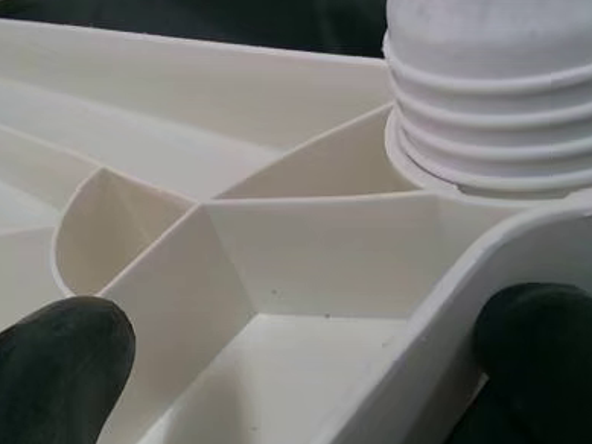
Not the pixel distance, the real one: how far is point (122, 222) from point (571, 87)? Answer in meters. Around 0.106 m, point to point.
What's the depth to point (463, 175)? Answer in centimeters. 10.0 cm.
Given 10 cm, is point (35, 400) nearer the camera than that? Yes.
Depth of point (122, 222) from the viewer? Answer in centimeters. 15.1 cm, roughly.
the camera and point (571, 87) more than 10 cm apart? No.
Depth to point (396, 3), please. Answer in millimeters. It's 96 mm away.
